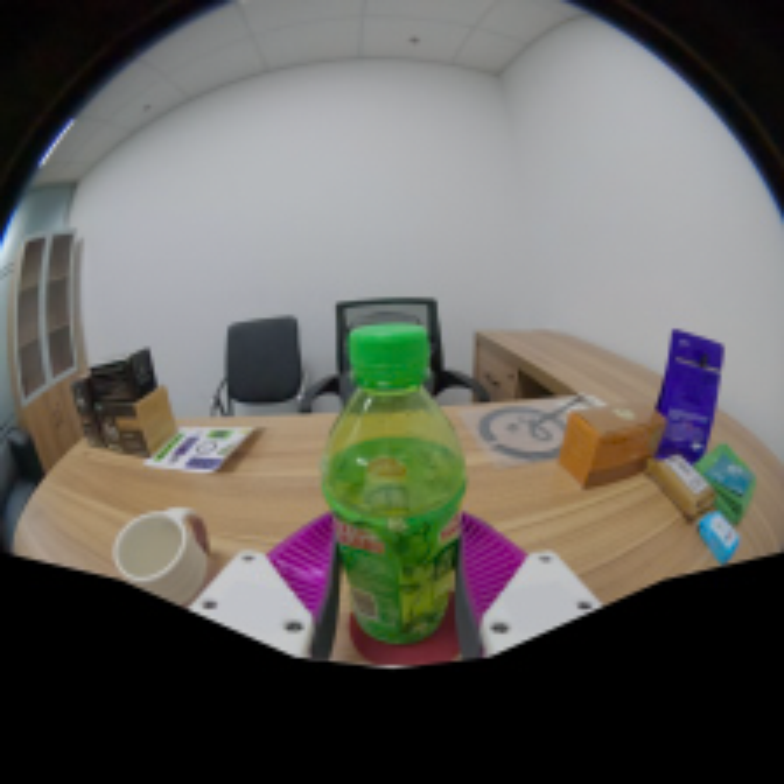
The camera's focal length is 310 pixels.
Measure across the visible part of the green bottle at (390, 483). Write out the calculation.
Real size ≈ 5.0 cm
Endpoints: (323, 483), (463, 483)
Size in pixels = 463 - 323 = 140 px
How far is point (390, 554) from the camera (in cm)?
10.4
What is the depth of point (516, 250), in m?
1.477
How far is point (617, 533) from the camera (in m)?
0.215
